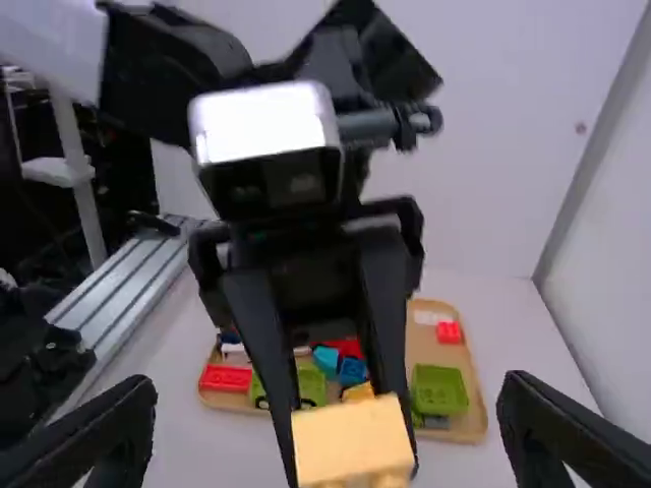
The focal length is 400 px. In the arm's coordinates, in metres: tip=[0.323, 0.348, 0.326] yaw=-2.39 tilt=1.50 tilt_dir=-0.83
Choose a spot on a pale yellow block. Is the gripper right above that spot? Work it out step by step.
Pale yellow block: at (356, 441)
Spot straight below the gripper: (320, 461)
Error right in the picture ≈ 0.010 m
Error up in the picture ≈ 0.005 m
Picture right, in the arm's axes = (cos(yaw), sin(yaw)) = (cos(-2.39), sin(-2.39)) = (-0.731, -0.683)
Picture up, in the arm's axes = (-sin(yaw), cos(yaw)) = (0.683, -0.731)
Move = error right × picture right + error up × picture up = 0.010 × (-0.731, -0.683) + 0.005 × (0.683, -0.731) = (-0.004, -0.010) m
New position = tip + move = (0.323, 0.348) + (-0.004, -0.010) = (0.319, 0.338) m
Length of the move = √((-0.004)² + (-0.010)²) = 0.011 m
Lined up (within 0.02 m)? 0.011 < 0.02, so yes
